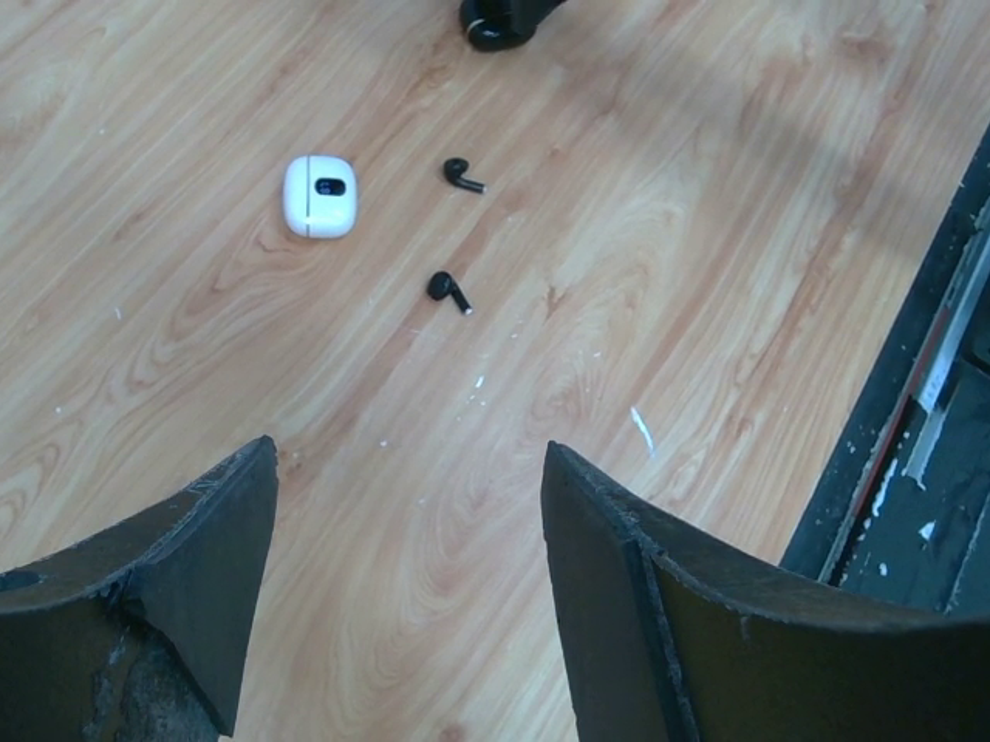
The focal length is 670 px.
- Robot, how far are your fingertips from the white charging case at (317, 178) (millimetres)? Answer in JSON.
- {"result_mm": 300}
